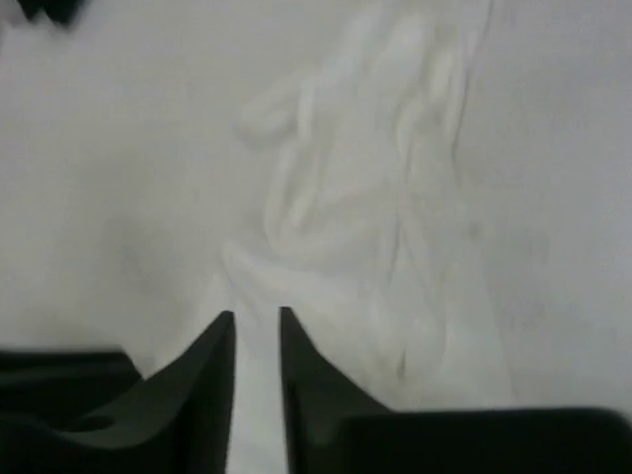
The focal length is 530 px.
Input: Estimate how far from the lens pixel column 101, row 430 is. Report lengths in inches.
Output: Around 2.6 inches.
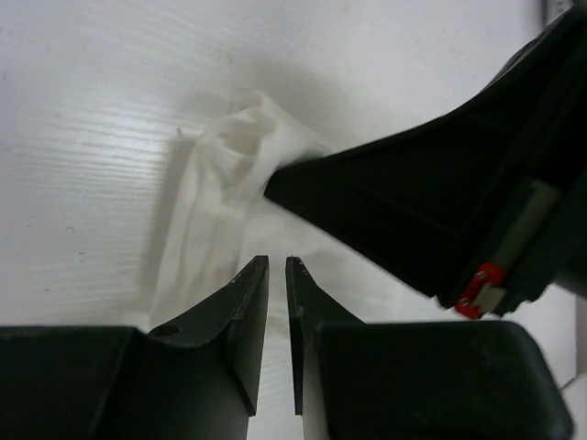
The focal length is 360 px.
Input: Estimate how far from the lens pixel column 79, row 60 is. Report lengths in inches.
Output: Around 5.7 inches.
